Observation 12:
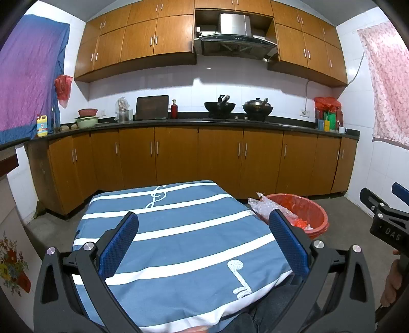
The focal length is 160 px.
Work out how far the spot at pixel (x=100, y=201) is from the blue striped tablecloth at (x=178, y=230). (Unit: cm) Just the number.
35
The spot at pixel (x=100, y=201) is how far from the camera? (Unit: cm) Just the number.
51
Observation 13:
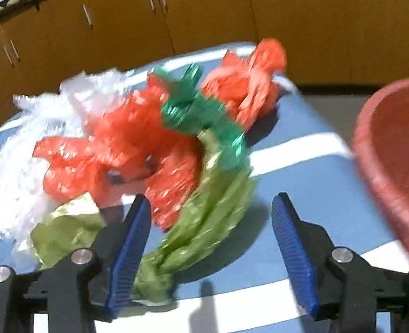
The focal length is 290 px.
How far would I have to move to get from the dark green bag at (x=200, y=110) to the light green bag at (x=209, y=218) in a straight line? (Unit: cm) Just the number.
8
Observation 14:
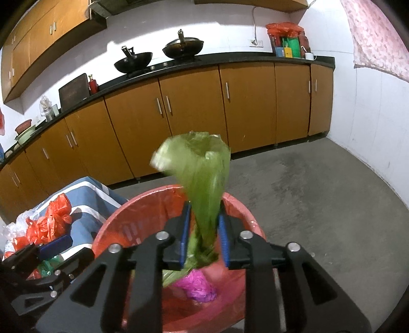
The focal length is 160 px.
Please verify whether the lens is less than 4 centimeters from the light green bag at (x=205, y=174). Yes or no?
no
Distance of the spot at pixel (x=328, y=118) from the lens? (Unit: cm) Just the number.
112
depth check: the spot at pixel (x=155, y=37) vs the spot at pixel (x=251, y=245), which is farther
spot at pixel (x=155, y=37)
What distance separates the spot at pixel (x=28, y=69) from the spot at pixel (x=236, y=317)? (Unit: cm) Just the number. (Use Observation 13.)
157
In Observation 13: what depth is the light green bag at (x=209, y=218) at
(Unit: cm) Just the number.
17
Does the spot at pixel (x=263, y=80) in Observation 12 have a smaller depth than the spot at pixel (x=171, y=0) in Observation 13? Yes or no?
no
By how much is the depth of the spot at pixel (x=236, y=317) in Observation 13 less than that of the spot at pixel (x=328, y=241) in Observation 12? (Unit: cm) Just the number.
66
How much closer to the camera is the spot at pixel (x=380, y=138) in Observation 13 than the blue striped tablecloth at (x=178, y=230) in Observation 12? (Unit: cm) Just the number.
10
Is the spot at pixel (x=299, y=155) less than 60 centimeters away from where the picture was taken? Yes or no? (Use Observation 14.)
no
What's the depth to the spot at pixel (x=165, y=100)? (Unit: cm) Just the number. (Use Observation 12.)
171
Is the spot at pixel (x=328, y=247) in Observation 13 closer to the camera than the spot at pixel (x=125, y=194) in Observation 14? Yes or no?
yes
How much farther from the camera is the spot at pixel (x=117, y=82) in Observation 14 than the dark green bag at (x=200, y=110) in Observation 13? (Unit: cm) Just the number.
96
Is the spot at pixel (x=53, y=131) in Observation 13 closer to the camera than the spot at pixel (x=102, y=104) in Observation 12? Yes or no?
yes
